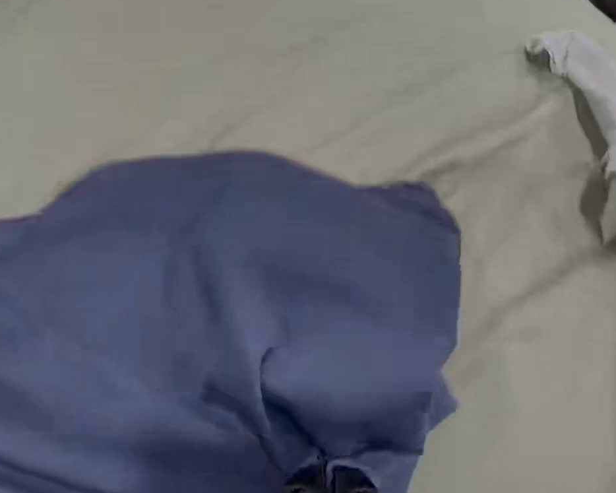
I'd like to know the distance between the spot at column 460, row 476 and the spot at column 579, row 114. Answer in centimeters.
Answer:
30.5 centimeters
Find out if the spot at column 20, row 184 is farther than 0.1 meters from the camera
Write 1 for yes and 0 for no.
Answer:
1
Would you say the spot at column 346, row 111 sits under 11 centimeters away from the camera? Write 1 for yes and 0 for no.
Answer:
0
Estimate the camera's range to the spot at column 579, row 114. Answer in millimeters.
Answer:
259 millimeters
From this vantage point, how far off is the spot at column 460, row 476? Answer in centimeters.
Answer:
12.4 centimeters
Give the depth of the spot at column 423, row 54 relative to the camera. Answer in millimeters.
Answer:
278 millimeters
